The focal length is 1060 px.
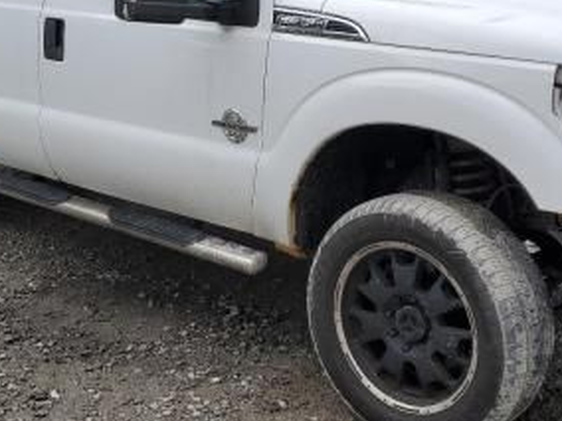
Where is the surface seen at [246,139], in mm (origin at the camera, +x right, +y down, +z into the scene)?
(-127, -263, 3897)

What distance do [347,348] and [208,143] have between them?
37.3 inches

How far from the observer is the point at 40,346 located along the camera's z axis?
14.4 ft

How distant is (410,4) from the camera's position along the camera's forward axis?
346 centimetres

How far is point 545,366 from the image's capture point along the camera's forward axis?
3325mm

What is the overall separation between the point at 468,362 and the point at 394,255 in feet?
1.39

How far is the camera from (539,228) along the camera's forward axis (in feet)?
12.1

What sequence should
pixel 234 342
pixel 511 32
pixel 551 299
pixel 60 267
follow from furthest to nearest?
pixel 60 267, pixel 234 342, pixel 551 299, pixel 511 32

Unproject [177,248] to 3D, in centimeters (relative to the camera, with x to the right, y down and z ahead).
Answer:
(-41, 15, 419)

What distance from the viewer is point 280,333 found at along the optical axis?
15.0ft

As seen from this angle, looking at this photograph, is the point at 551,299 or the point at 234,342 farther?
the point at 234,342

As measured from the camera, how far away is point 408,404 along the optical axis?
3.55 m

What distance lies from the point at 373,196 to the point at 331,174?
275 mm

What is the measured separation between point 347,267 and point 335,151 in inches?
17.8

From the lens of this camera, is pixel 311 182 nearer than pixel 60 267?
Yes

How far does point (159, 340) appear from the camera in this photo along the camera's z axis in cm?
446

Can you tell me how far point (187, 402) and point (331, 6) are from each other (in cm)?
152

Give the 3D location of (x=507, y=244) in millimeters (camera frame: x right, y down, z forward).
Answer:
(712, 104, 3344)

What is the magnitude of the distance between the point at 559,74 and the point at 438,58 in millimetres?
412

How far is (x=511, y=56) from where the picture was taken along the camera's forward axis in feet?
10.3

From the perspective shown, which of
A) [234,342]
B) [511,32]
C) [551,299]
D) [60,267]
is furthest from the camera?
[60,267]

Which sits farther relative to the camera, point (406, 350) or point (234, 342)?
point (234, 342)

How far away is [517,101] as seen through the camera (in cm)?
316
